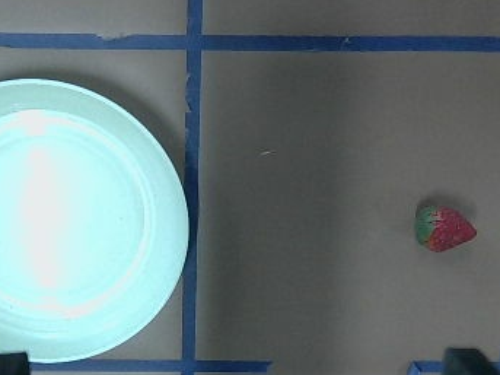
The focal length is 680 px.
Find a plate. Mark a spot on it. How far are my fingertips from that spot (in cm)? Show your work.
Where the fingertips would meet: pixel (234, 368), depth ≈ 15.9 cm
Plate: pixel (43, 226), depth ≈ 47.2 cm
Forward = object depth − fingertip depth = 47.2 − 15.9 = 31.3 cm
Right of the fingertips ≈ -11.0 cm
Down from the fingertips ≈ -2.2 cm
Distance = √(forward² + right² + down²) = √(31.3² + (-11.0)² + (-2.2)²) = 33.2 cm
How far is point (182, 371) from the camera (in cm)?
51.2
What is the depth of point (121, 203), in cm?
46.7
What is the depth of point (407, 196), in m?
0.47
